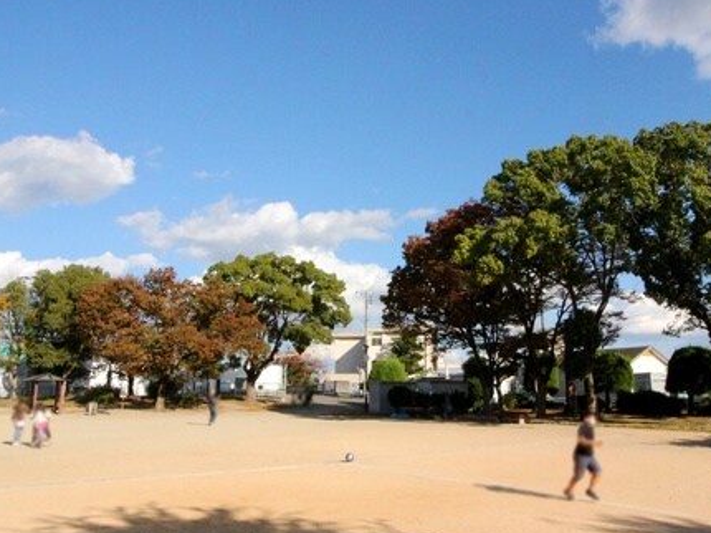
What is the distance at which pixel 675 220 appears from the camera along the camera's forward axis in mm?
26435

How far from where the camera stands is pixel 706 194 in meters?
25.6

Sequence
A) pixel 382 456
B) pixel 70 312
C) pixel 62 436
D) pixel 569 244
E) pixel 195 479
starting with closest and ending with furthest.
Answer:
1. pixel 195 479
2. pixel 382 456
3. pixel 62 436
4. pixel 569 244
5. pixel 70 312

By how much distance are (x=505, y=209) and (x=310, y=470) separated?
68.9ft

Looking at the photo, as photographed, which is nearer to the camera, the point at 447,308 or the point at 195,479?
the point at 195,479

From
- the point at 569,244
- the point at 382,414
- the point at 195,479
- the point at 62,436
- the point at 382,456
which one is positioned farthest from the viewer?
the point at 382,414

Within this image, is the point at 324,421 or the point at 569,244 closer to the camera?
the point at 569,244

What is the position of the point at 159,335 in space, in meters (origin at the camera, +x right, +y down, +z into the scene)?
(-12.21, 4.34, 42.30)

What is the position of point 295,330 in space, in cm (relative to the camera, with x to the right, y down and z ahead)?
(-470, 507, 5281)

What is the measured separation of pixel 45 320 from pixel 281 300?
1873 cm

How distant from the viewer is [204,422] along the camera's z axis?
3348cm

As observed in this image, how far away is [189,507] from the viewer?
10.6 metres

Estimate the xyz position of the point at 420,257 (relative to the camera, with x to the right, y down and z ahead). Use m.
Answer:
(3.53, -0.46, 35.69)

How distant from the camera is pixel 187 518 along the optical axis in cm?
971

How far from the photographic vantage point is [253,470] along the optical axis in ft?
49.5

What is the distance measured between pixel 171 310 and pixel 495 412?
21.5 m

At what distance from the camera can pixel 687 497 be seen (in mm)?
11050

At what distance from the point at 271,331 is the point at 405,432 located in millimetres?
27860

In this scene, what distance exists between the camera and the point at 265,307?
52.6 metres

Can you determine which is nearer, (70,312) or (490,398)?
(490,398)

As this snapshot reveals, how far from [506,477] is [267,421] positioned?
23087mm

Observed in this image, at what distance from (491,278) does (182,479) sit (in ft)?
59.1

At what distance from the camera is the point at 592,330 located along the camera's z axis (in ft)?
99.3
